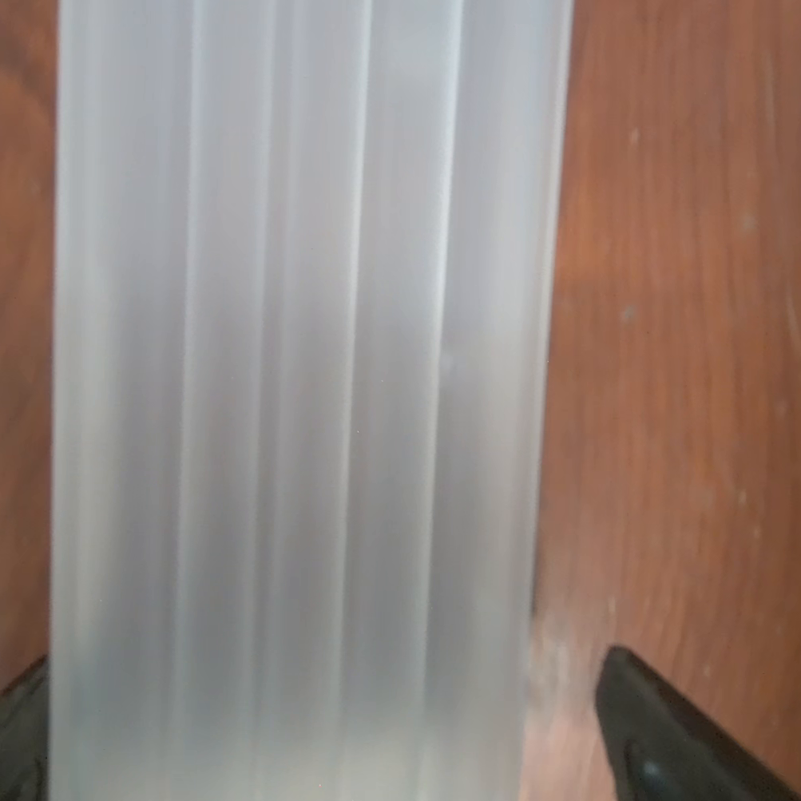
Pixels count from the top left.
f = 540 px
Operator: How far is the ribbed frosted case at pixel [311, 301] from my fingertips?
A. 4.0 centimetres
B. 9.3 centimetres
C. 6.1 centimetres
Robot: C. 6.1 centimetres
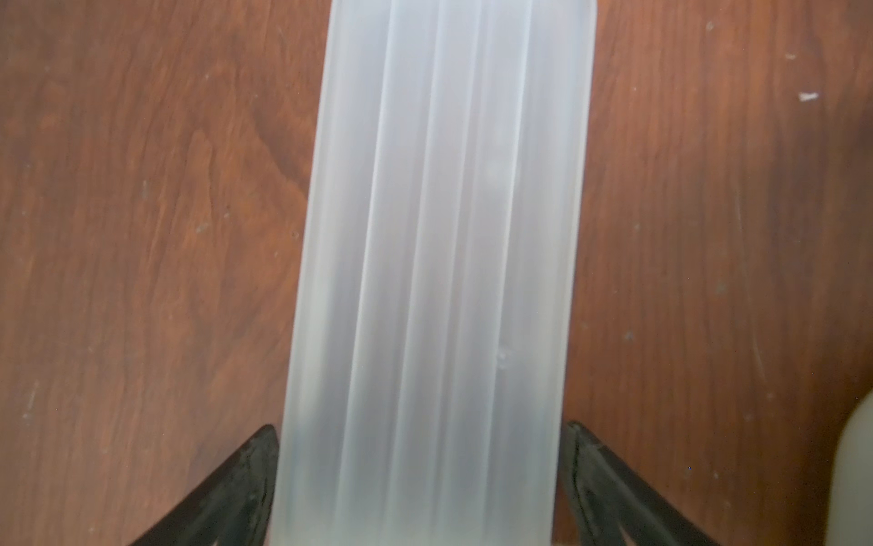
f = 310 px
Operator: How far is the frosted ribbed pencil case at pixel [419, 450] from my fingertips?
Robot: 0.3 centimetres
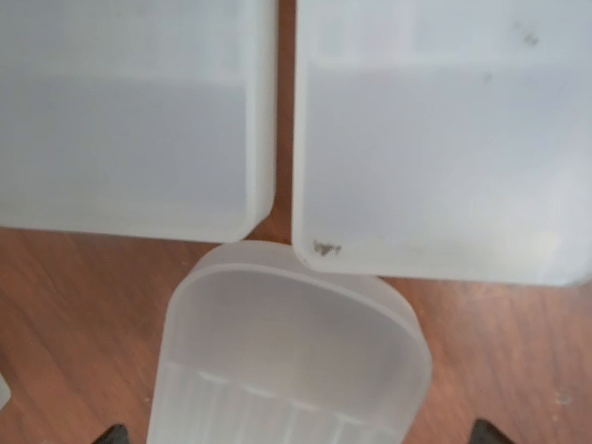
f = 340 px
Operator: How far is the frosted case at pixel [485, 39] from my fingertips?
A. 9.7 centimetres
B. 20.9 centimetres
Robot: A. 9.7 centimetres
